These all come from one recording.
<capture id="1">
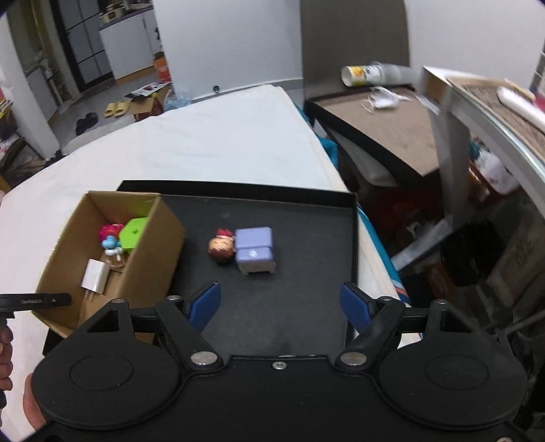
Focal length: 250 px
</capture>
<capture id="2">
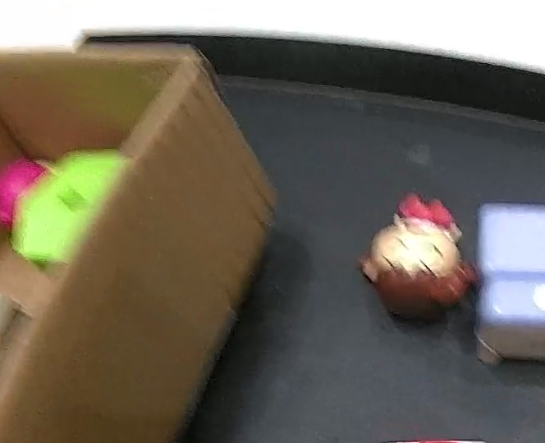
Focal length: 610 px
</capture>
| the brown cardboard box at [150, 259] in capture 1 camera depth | 24.5 cm |
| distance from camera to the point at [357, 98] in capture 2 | 29.0 cm |
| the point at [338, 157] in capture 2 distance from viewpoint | 27.4 cm |
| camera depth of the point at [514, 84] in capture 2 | 24.6 cm |
